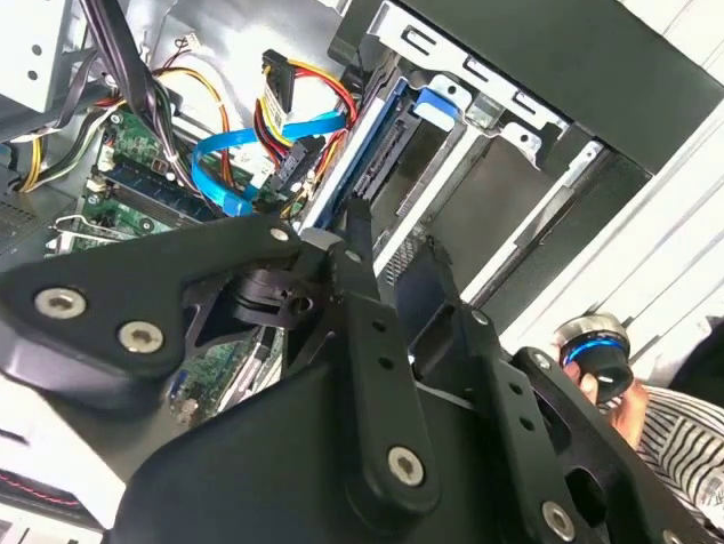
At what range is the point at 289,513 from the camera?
0.188 ft

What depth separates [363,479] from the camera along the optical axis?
5.9 centimetres

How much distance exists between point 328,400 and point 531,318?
392 mm

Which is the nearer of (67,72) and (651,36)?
(651,36)

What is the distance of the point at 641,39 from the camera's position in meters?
0.149

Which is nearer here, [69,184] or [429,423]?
[429,423]

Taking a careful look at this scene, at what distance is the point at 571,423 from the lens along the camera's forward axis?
4.01 inches

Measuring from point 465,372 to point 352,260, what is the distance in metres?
0.039

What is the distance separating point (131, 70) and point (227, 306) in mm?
166

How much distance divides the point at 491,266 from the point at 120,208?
298 mm

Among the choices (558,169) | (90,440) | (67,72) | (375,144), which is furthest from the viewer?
(67,72)

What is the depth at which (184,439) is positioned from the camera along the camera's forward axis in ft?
0.198

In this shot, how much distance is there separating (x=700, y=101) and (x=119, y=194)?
350 mm

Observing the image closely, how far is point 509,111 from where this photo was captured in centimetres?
18.2

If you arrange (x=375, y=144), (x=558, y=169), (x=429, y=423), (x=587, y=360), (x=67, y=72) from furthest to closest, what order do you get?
(x=587, y=360) > (x=67, y=72) > (x=375, y=144) > (x=558, y=169) > (x=429, y=423)

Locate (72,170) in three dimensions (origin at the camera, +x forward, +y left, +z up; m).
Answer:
(0.350, 0.227, 0.079)

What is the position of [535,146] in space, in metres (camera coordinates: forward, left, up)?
(0.182, -0.070, 0.050)

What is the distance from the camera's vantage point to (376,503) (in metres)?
0.057

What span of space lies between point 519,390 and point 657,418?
76.4 centimetres

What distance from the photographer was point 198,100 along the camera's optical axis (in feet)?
1.061

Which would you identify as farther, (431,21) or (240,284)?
(431,21)

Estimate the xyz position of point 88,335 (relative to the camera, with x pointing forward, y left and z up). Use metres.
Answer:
(0.061, 0.037, -0.009)

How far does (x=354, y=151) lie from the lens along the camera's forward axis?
198 mm
